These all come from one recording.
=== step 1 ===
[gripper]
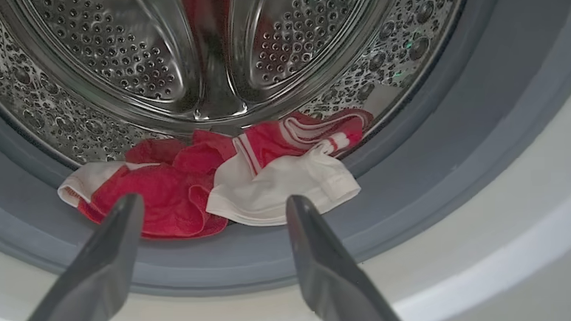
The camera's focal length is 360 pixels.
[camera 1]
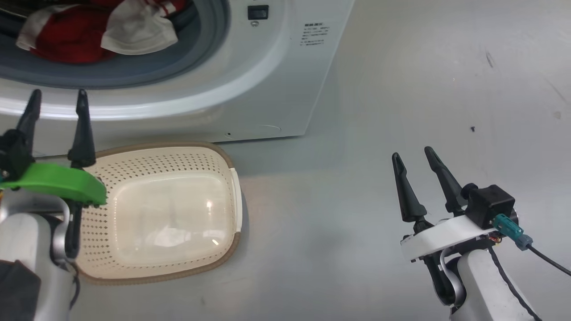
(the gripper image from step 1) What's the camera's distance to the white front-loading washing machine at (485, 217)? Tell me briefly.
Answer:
Roughly 24.5 centimeters.
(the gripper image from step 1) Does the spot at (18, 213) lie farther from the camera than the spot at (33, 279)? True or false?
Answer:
false
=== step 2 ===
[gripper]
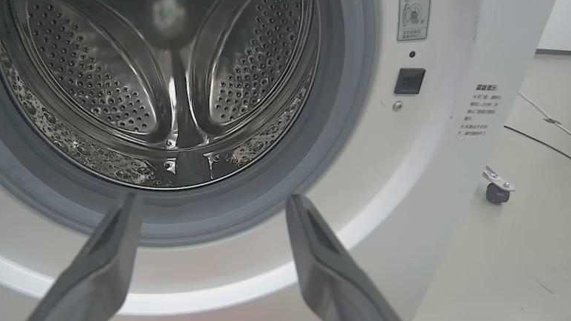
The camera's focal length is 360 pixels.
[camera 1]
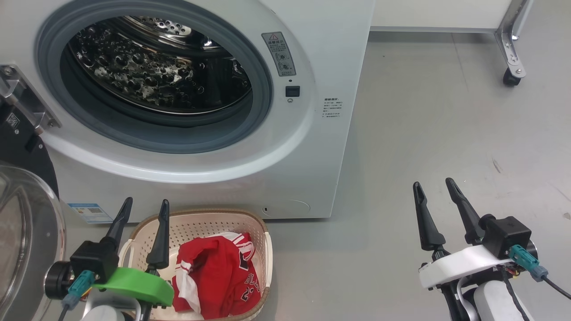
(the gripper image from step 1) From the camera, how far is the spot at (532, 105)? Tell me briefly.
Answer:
That's 18.7 centimeters.
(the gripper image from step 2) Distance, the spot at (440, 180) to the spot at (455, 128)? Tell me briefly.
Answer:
Just about 5.7 centimeters.
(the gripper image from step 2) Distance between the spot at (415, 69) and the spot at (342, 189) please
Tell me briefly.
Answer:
That's roughly 12.6 centimeters.
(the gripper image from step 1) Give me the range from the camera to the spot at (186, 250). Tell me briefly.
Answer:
I'd say 24.7 centimeters.
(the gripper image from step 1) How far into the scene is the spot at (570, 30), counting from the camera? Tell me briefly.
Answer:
17.0 centimeters.
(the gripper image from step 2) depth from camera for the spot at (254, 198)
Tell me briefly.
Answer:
The depth is 36.9 centimeters.
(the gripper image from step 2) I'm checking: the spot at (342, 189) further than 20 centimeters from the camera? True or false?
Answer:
true
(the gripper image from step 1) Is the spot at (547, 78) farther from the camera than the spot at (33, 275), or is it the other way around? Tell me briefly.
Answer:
It would be the spot at (33, 275).
